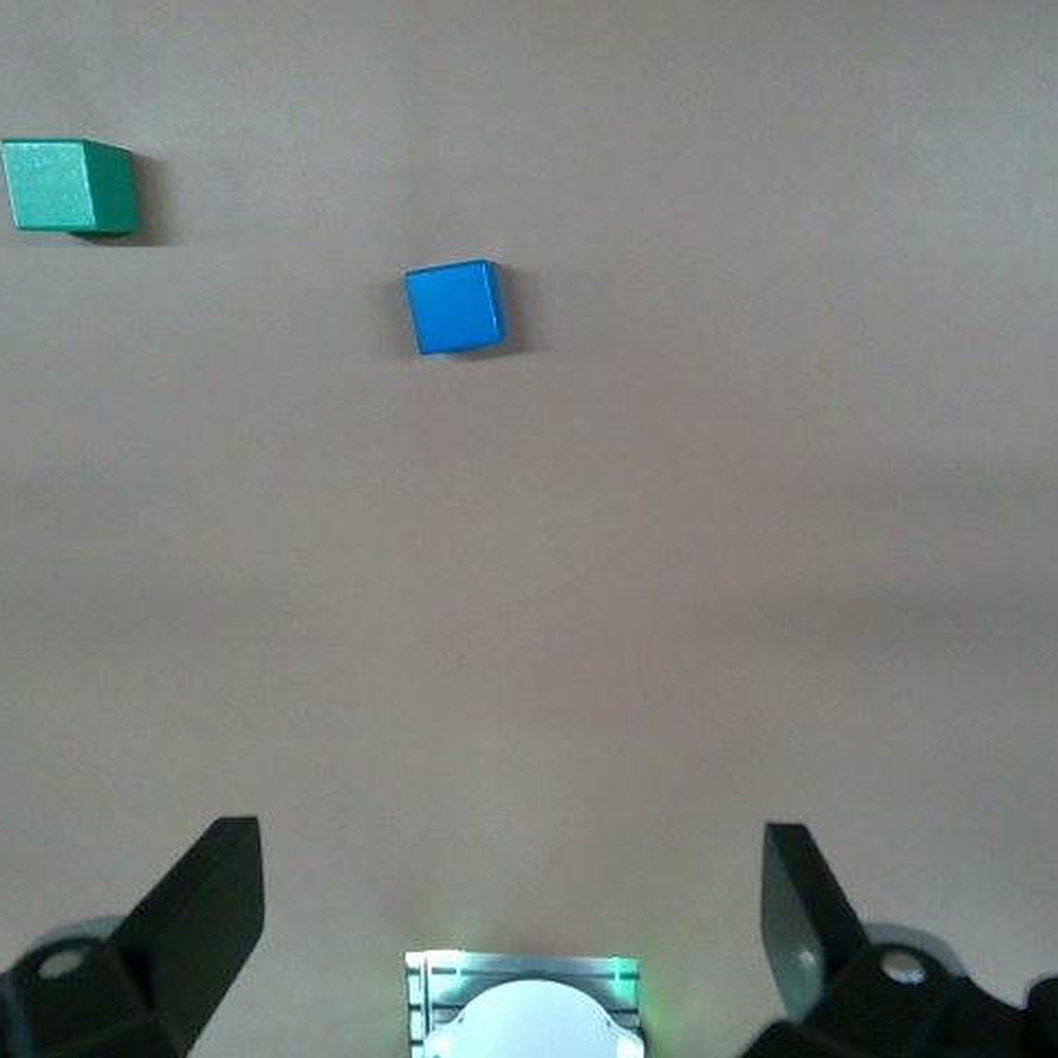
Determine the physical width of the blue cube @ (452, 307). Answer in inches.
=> 2.2 in.
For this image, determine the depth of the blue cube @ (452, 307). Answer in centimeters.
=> 51.5 cm.
